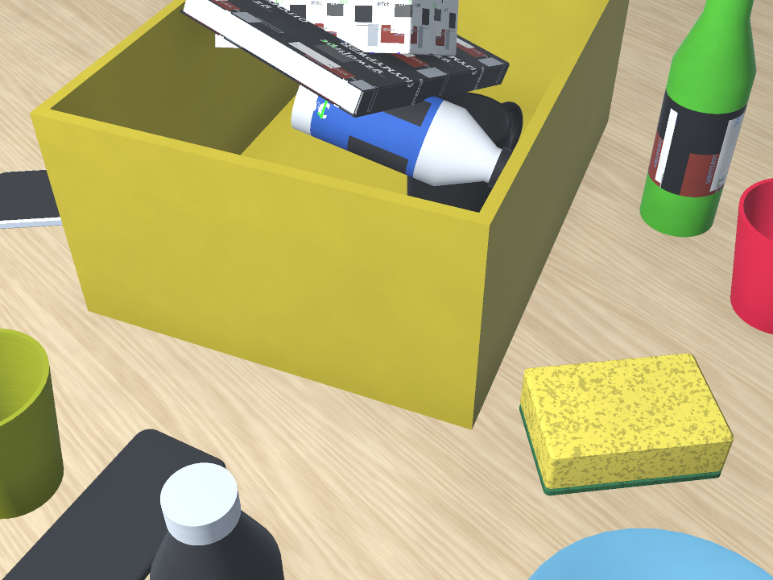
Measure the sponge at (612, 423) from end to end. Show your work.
Real span ≈ 11.9 cm
Edges: (526, 433), (721, 412)
Span in pixels = √((721 − 526)² + (433 − 412)²) = 196 px
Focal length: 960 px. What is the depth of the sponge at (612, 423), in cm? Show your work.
Distance = focal length × real span ÷ span in pixels = 960 × 11.9 ÷ 196 = 58.3 cm
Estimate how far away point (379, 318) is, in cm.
59.1
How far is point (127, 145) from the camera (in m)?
0.580
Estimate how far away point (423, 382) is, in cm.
61.3
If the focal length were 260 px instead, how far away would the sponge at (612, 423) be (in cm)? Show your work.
Distance = focal length × real span ÷ span in pixels = 260 × 11.9 ÷ 196 = 15.8 cm
